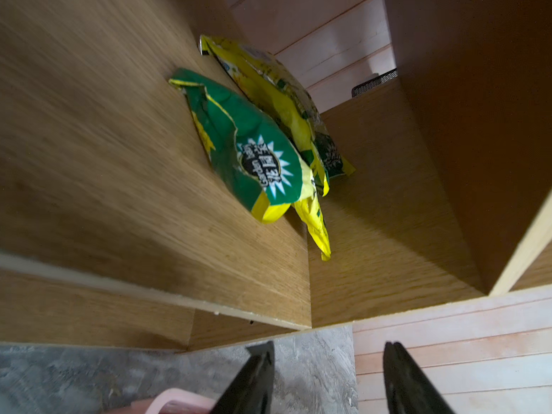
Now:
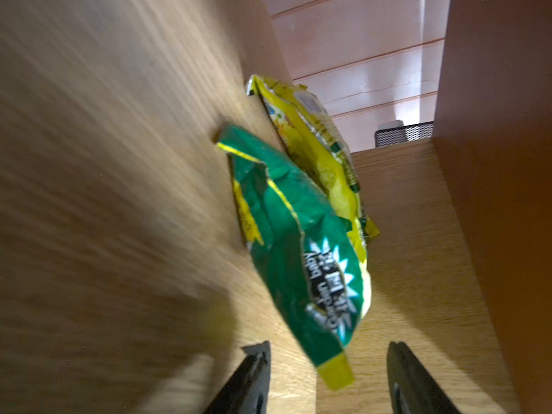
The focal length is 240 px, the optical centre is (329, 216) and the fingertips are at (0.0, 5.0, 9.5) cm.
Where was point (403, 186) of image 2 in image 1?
[374, 125]
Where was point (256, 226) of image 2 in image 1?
[209, 138]
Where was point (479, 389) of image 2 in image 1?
[446, 273]
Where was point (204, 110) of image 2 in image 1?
[157, 59]
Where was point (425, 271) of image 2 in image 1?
[396, 191]
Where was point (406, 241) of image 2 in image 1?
[378, 171]
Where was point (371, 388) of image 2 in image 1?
[355, 292]
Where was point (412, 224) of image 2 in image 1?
[383, 155]
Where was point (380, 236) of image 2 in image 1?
[356, 172]
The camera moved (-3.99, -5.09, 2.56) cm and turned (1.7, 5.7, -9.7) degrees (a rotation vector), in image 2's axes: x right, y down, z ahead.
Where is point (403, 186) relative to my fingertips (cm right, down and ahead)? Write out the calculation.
Match in image 1: (374, 125)
Lens distortion: small, but non-square pixels can throw off triangulation
Estimated depth ≈ 25.4 cm
Right of the camera ≈ 7.9 cm
Down from the camera ≈ -3.0 cm
From the fingertips = (right, down, depth) - fingertips = (7.9, -3.0, 25.4) - (0.0, 5.0, 9.5) = (7.9, -8.0, 15.9) cm
Would the fingertips close on that exact spot? no
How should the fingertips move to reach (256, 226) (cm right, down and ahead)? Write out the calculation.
Match in image 1: (209, 138)
Lens distortion: small
Corrected for the turn = (209, 138) rotated by (-1.7, -5.7, 9.7) degrees = (194, 120)
Parallax in y = 120 - 226 = -106 px
Pixels from centre = 120 - 216 = -96 px
Depth = (focal length · move down - pixels from centre · move ahead) / parallax = (240 · (-5.09) - (-96) · 2.56) / (-106) = (-1221.6 - (-245.76)) / (-106) = -975.84 / (-106) = 9.2 cm
Right of the camera = (x - centre x) · depth / focal length = (256 - 329) · 9.2 / 240 = -2.8 cm
Down from the camera = (y - centre y) · depth / focal length = (226 - 216) · 9.2 / 240 = 0.4 cm
From the fingertips = (right, down, depth) - fingertips = (-2.8, 0.4, 9.2) - (0.0, 5.0, 9.5) = (-2.8, -4.6, -0.3) cm
Would the fingertips close on that exact spot? no
